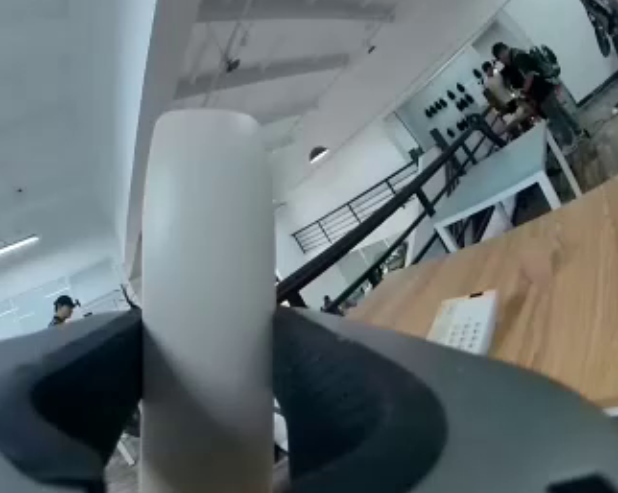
pixel (319, 135) observed depth = 7.7 m
Euclidean distance pixel (461, 23) to pixel (4, 309) = 10.3 m
camera depth of pixel (4, 309) = 3.7 m
depth of pixel (413, 273) = 1.4 m
pixel (265, 114) distance to camera = 6.0 m
pixel (319, 135) ↔ pixel (413, 273) distance = 7.1 m
